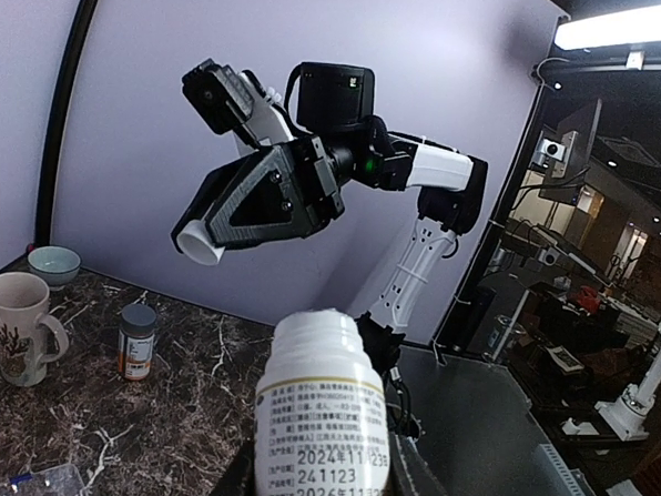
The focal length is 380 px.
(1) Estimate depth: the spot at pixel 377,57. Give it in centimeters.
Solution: approx. 69.7 centimeters
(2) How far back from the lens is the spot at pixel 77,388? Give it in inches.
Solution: approx. 16.8 inches
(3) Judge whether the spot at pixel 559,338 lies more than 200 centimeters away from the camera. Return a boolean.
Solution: true
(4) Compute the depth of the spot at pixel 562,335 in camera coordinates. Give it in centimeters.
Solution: approx. 301.9 centimeters
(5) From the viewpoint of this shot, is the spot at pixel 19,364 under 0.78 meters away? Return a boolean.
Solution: true
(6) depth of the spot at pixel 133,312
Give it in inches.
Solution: approx. 18.9 inches
